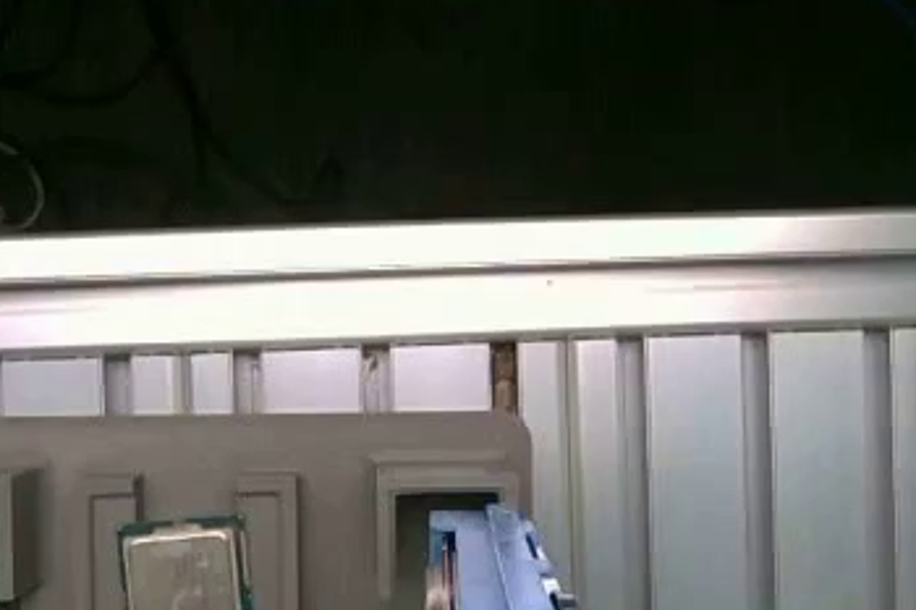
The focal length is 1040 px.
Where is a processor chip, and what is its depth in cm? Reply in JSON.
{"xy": [184, 566], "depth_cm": 30.0}
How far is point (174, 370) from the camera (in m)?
0.32
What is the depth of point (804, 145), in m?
1.18
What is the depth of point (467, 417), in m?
0.32
